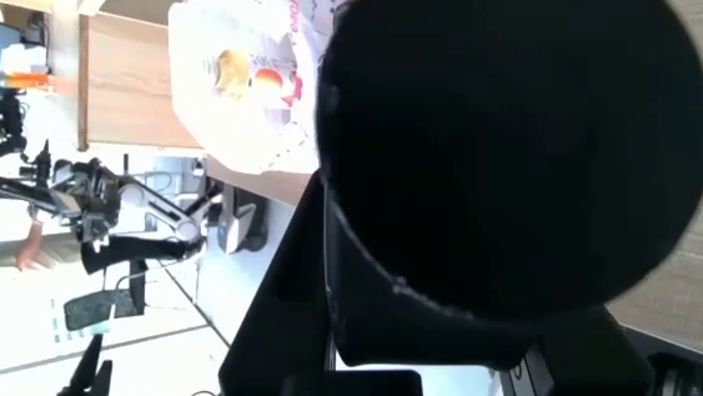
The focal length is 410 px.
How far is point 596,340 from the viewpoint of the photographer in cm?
7.3

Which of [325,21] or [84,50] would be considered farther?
[84,50]

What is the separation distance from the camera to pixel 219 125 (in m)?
0.638

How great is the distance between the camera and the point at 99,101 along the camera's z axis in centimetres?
88.9

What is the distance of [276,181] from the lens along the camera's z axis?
2.506ft

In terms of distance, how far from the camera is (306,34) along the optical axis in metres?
0.493

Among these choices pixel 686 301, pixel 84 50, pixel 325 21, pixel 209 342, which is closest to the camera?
pixel 686 301

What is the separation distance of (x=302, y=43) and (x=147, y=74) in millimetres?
585

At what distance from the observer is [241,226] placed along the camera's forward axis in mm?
2101

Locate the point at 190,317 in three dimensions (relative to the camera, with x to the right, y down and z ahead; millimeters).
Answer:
(-1163, 870, 3011)

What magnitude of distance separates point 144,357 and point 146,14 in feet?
8.126

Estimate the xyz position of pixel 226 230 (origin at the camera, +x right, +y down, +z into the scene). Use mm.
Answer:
(-630, 165, 2108)

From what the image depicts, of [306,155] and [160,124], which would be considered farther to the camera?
[160,124]

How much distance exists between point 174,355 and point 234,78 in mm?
2663

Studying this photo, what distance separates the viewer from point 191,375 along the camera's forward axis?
2548mm

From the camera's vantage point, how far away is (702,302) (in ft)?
0.856

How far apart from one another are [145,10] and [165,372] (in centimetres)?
235.5

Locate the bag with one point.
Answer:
(250, 111)
